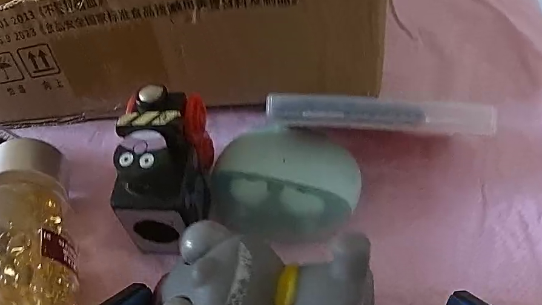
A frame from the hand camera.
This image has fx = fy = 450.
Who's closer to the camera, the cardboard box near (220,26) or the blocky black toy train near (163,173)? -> blocky black toy train
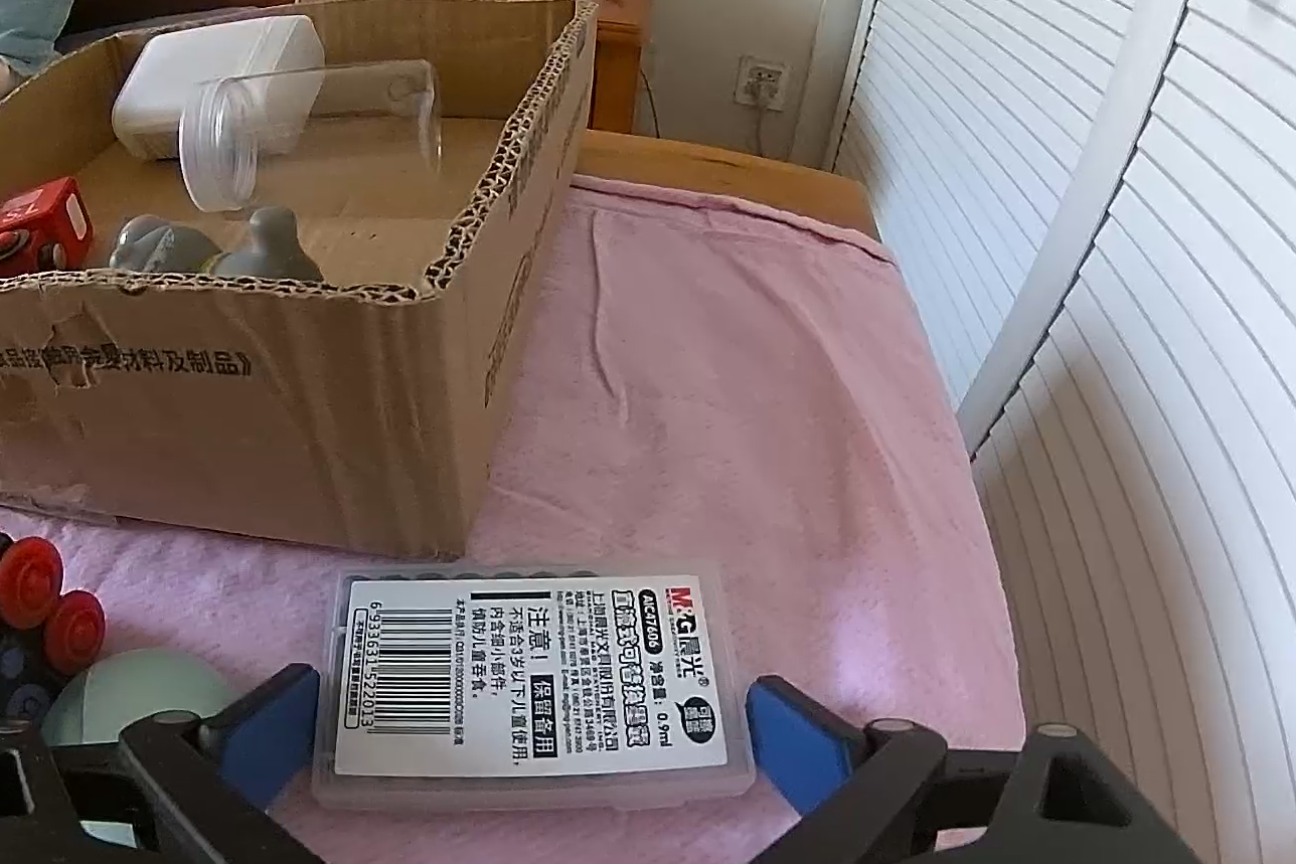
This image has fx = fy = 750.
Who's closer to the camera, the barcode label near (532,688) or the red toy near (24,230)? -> barcode label
